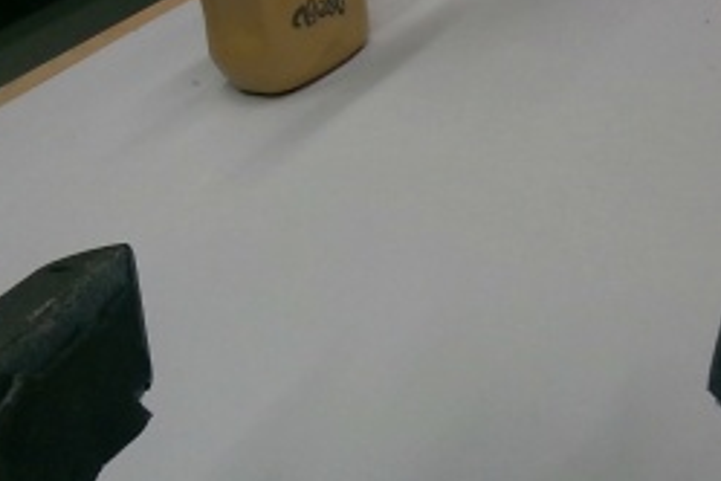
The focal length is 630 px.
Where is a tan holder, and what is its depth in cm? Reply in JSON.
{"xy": [285, 7], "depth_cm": 28.7}
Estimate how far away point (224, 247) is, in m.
0.236
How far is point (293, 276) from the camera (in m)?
0.216
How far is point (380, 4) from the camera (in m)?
0.377
